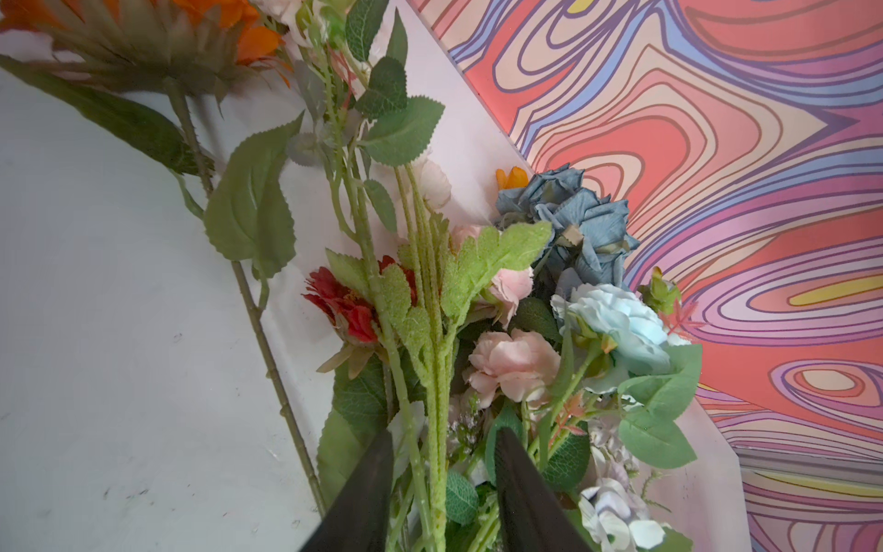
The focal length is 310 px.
What distance is the long green stem at <173, 87> from the camera at? Answer: That's 0.148 meters.
What is the two-direction offset between the gripper axis and the long green stem at <173, 87>? Answer: 0.128 meters left and 0.095 meters up, then it's aligned.
